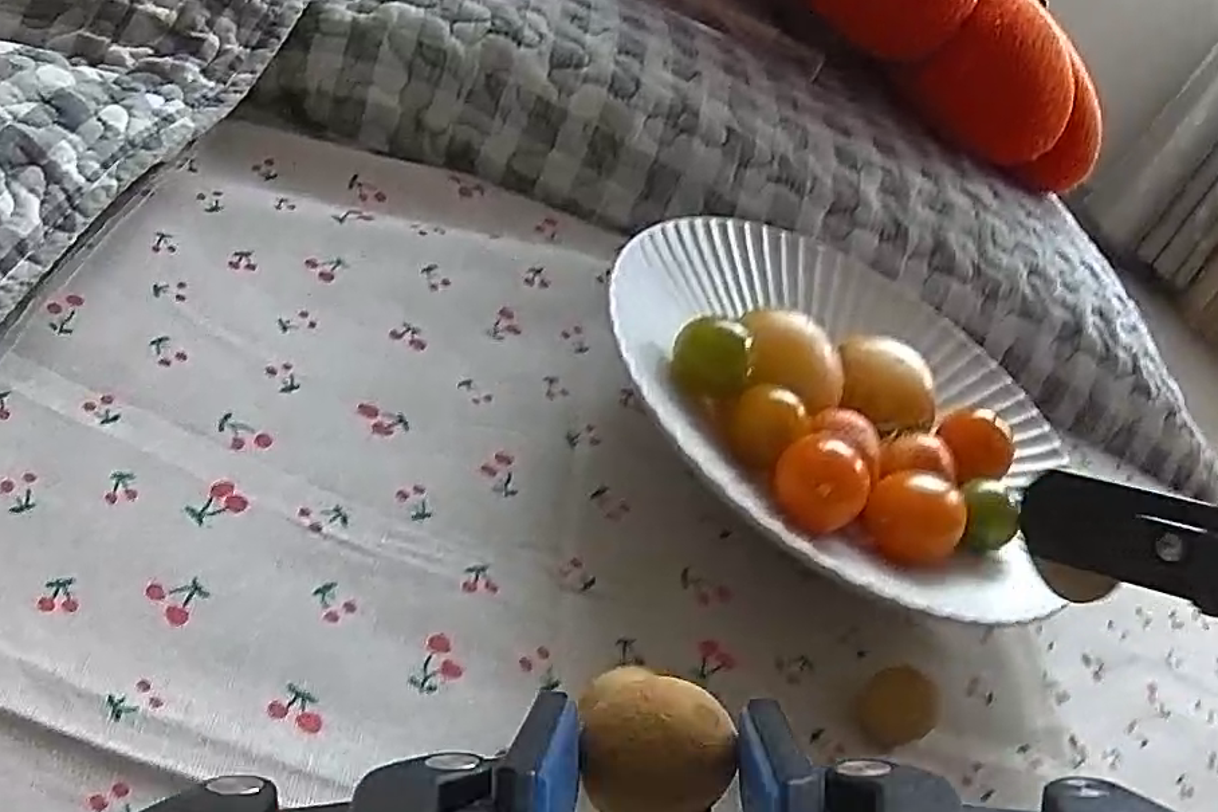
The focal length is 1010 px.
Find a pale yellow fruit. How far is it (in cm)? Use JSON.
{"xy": [883, 376], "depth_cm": 37.9}
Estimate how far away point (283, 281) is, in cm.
33.3
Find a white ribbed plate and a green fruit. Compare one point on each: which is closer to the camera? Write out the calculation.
White ribbed plate: pixel (674, 273), depth ≈ 37.9 cm
Green fruit: pixel (711, 357), depth ≈ 33.4 cm
Depths: 33.4 < 37.9
Closer: green fruit
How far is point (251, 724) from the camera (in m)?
0.22
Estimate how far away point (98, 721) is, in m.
0.20
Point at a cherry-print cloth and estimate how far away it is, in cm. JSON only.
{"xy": [309, 478], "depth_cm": 28.1}
